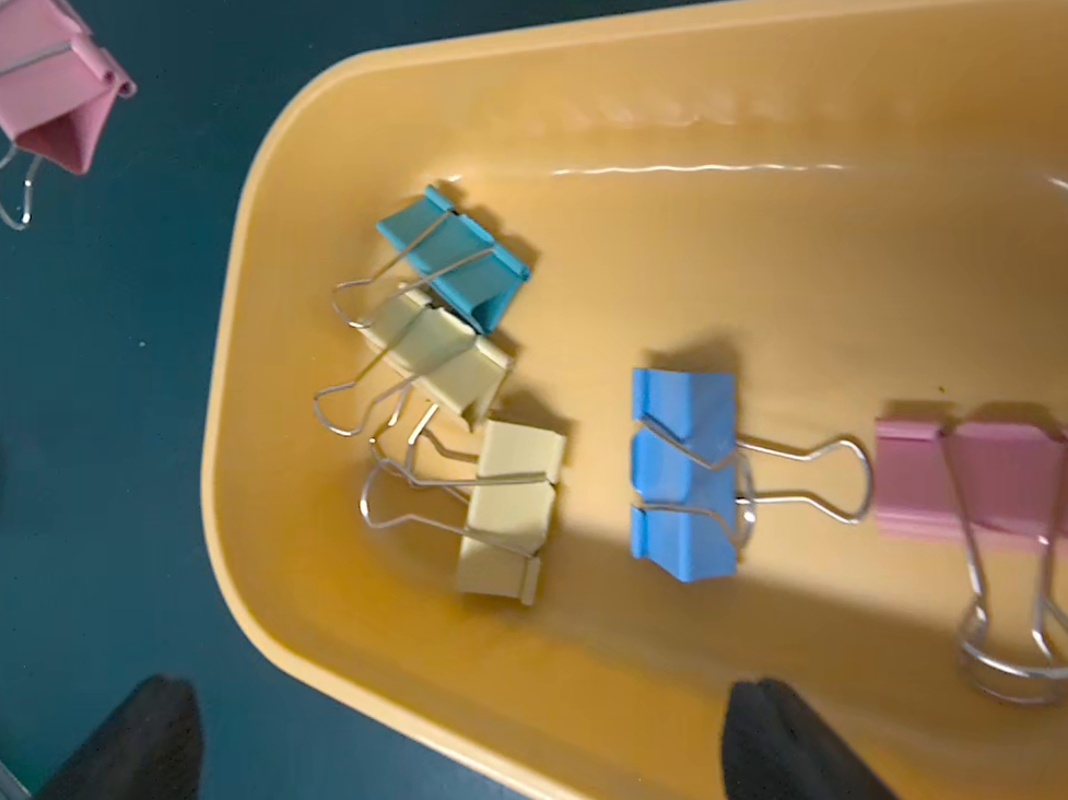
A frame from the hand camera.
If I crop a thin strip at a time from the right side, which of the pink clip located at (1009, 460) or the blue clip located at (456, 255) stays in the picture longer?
the blue clip
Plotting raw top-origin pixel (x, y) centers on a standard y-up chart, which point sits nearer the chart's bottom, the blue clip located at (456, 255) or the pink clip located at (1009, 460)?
the blue clip
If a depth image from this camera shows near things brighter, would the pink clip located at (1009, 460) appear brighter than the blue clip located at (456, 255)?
yes
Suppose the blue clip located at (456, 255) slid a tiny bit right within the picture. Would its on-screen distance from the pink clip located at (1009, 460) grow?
no
